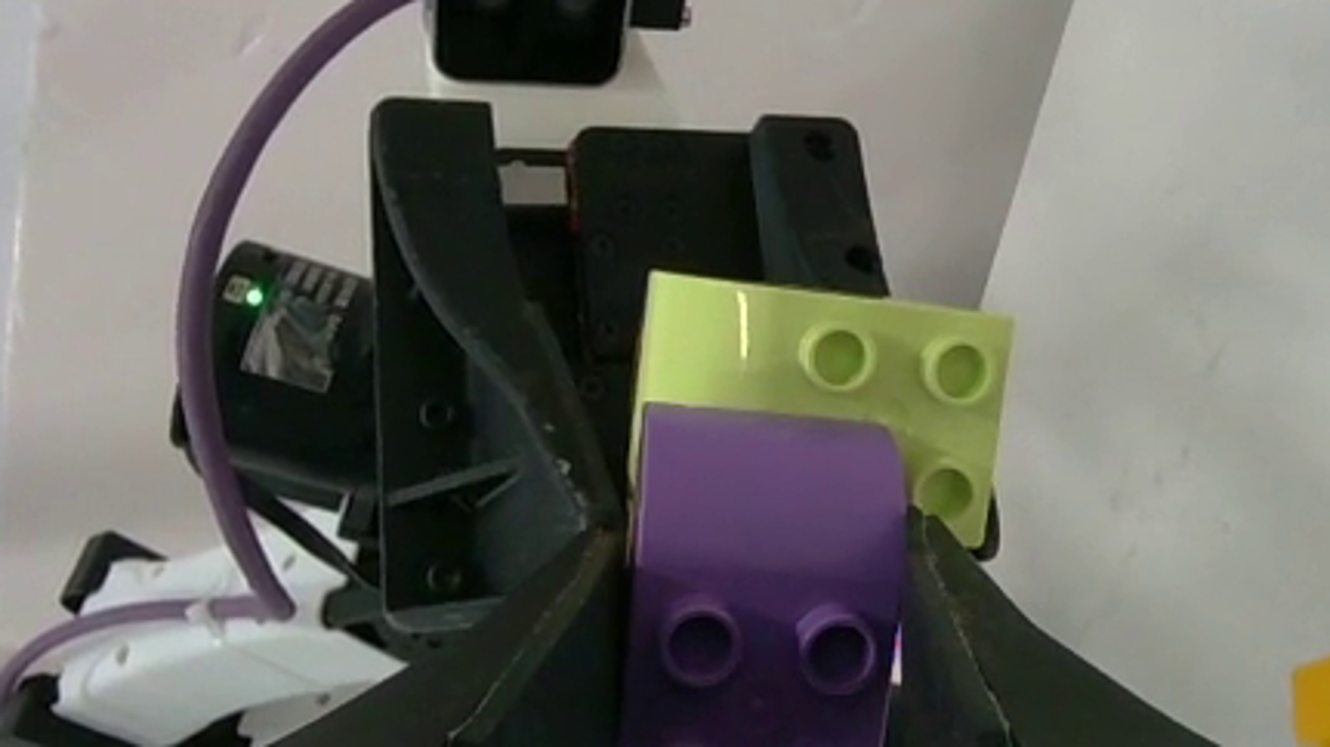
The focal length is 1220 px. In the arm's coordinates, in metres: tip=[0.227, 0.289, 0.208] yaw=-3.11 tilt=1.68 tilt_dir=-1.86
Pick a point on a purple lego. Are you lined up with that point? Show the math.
Purple lego: at (773, 517)
Going straight down, the gripper lands: right of the image
Gap right in the image ≈ 0.009 m (measured parallel to the ground, though from here the point appears left of the landing spot)
Gap up in the image ≈ -0.007 m
Image right, in the arm's axes = (cos(yaw), sin(yaw)) = (cos(-3.11), sin(-3.11)) = (-1.000, -0.032)
Image up, in the arm's axes = (-sin(yaw), cos(yaw)) = (0.032, -1.000)
Move = gap right * image right + gap up * image up = 0.009 * (-1.000, -0.032) + (-0.007) * (0.032, -1.000) = (-0.009, 0.007) m
Target = tip + move = (0.227, 0.289) + (-0.009, 0.007) = (0.218, 0.296) m
Distance to move = sqrt((-0.009)^2 + 0.007^2) = 0.011 m
Lined up (within 0.02 m)? 0.011 < 0.02, so yes
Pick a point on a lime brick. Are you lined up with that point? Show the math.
Lime brick: at (757, 347)
Going straight down, the gripper lands: right of the image
Gap right in the image ≈ 0.016 m (measured parallel to the ground, though from here the point appears left of the landing spot)
Gap up in the image ≈ 0.019 m
Image right, in the arm's axes = (cos(yaw), sin(yaw)) = (cos(-3.11), sin(-3.11)) = (-1.000, -0.032)
Image up, in the arm's axes = (-sin(yaw), cos(yaw)) = (0.032, -1.000)
Move = gap right * image right + gap up * image up = 0.016 * (-1.000, -0.032) + 0.019 * (0.032, -1.000) = (-0.015, -0.020) m
Target = tip + move = (0.227, 0.289) + (-0.015, -0.020) = (0.212, 0.269) m
Distance to move = sqrt((-0.015)^2 + (-0.020)^2) = 0.025 m
Lined up (within 0.02 m)? 0.025 >= 0.02, so no
